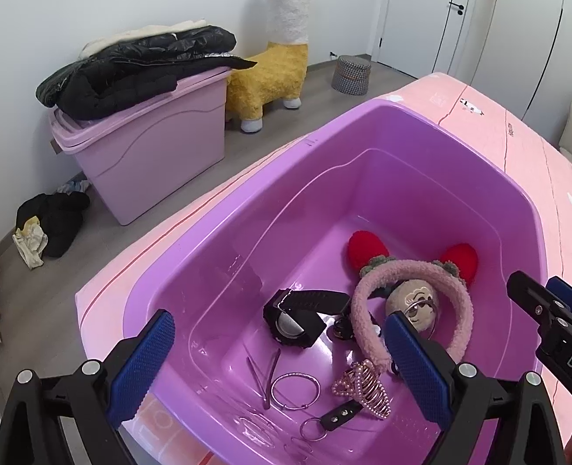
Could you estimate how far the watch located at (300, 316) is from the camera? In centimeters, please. The camera is 25cm from the watch located at (300, 316).
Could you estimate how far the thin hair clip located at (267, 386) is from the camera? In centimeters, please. The camera is 26cm from the thin hair clip located at (267, 386).
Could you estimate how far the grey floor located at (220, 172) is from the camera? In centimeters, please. The camera is 116cm from the grey floor located at (220, 172).
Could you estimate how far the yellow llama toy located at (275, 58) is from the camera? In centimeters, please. The camera is 124cm from the yellow llama toy located at (275, 58).
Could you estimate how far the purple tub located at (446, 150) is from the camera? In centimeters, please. The camera is 27cm from the purple tub located at (446, 150).
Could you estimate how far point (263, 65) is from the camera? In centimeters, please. The camera is 119cm from point (263, 65).
